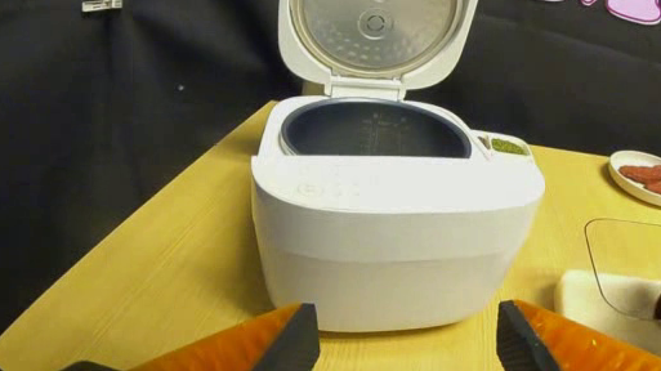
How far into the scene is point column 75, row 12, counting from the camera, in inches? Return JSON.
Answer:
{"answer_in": 27}
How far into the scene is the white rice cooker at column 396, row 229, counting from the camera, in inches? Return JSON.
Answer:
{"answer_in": 11}
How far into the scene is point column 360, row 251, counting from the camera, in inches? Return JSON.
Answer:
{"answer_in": 11}
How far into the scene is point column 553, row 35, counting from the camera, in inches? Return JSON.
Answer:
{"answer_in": 28}
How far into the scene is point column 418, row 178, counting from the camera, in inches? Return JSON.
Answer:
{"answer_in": 11}
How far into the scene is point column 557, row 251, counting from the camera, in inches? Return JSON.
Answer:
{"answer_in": 19}
